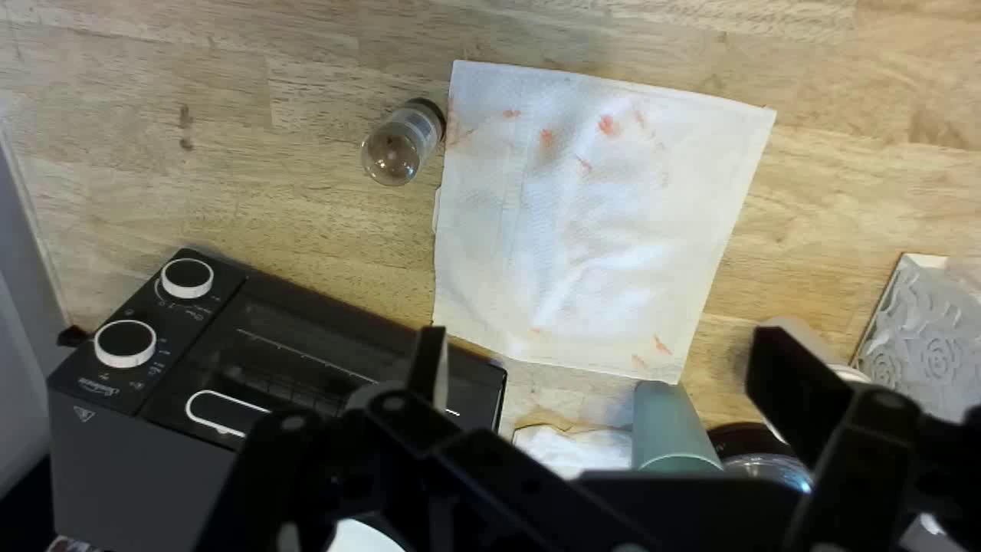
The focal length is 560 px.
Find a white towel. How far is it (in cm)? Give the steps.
Pixel: (598, 171)
Edge pixels: (439, 199), (725, 245)
Size in pixels = √((725 - 439)² + (245 - 199)²) = 290 px
Actual size ≈ 27.3 cm
Depth = focal length × actual size / size in pixels = 560 × 27.3 / 290 = 52.7 cm
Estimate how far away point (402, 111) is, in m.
0.453
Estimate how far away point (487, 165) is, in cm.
51.3
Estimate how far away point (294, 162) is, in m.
0.539
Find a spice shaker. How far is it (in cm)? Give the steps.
Pixel: (400, 142)
Edge pixels: (383, 120), (424, 162)
Size in pixels = √((424 - 383)² + (162 - 120)²) = 59 px
Actual size ≈ 4.4 cm
Depth = focal length × actual size / size in pixels = 560 × 4.4 / 59 = 41.8 cm
